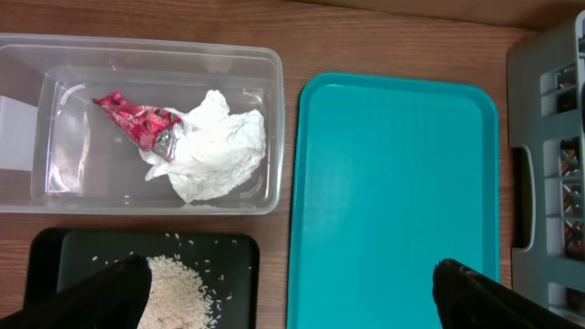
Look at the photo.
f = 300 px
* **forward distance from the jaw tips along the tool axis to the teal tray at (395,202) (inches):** 11.6
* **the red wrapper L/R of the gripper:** left
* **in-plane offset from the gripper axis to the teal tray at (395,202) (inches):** 5.8 to the right and 6.6 down
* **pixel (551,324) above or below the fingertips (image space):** below
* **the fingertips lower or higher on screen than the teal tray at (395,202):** lower
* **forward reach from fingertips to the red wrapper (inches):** 10.9
